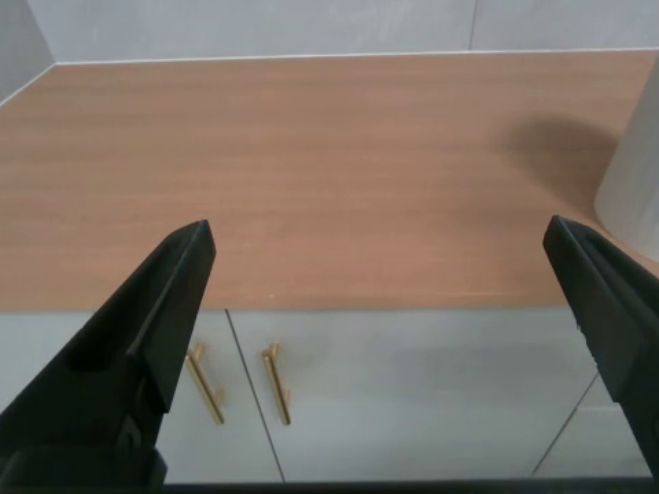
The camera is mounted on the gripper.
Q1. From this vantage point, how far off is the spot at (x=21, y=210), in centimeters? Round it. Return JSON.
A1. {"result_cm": 51}

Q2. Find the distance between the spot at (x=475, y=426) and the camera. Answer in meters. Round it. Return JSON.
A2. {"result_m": 0.61}

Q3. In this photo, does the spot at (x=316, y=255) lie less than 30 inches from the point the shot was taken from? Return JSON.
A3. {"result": true}

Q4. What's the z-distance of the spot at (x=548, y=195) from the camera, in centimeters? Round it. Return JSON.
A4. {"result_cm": 49}

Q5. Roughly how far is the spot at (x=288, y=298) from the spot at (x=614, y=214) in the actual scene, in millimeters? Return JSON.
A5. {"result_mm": 329}

